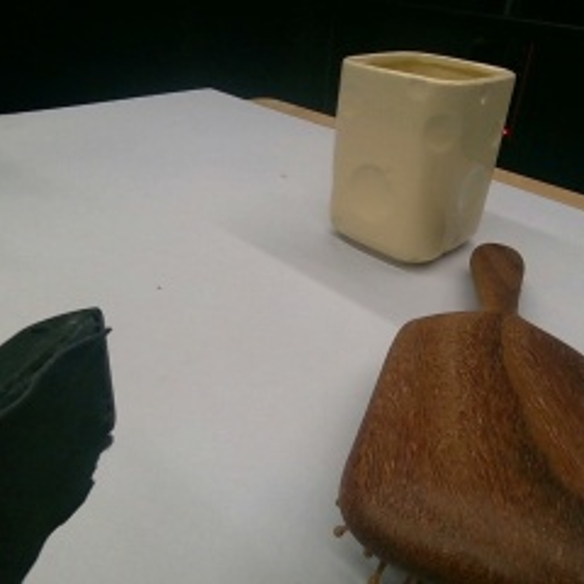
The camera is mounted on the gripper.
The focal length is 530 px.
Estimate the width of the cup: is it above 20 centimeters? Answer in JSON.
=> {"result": false}
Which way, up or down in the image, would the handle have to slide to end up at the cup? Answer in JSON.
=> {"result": "up"}
